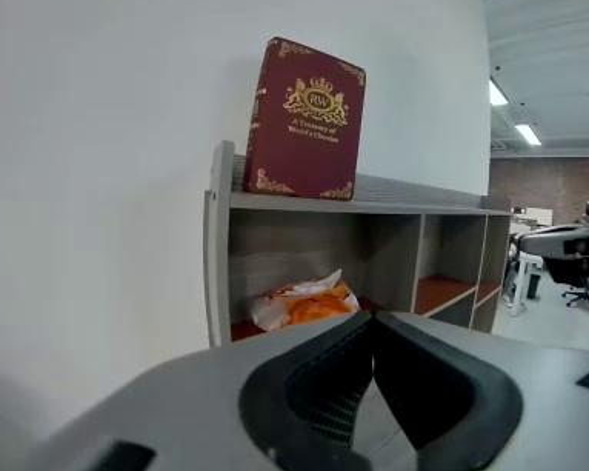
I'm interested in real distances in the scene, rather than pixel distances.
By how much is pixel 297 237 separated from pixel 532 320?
309.2 cm

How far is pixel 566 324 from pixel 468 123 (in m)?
2.96

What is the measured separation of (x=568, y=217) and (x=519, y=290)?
283.0 centimetres

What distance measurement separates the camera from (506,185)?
11.587 feet

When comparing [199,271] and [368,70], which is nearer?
[199,271]

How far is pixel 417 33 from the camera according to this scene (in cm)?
42.1

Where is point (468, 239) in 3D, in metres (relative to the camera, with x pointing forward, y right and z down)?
(0.532, 0.476, 0.026)

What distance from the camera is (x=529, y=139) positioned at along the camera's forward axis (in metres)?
2.35

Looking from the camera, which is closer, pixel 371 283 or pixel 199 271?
pixel 199 271

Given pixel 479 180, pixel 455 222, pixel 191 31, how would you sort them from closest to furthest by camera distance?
pixel 191 31, pixel 455 222, pixel 479 180

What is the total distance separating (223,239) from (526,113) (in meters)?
4.44

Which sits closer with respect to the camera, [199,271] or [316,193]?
[316,193]

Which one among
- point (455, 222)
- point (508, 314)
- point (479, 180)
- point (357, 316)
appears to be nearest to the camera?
point (357, 316)

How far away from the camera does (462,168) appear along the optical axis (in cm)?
59.5

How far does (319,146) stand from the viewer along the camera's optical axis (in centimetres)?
32.1

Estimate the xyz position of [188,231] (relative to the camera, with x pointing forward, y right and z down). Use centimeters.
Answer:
(34.5, -15.4, -0.3)

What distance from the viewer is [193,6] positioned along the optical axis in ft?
0.85

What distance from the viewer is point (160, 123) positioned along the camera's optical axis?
0.30 metres

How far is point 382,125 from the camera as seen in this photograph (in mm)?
437

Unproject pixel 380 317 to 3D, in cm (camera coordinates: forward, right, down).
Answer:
(10.0, 3.7, 3.9)

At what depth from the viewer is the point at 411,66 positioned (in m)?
0.44

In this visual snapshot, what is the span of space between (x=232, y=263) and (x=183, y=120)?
0.22 m

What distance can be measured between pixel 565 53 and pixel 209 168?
10.139ft
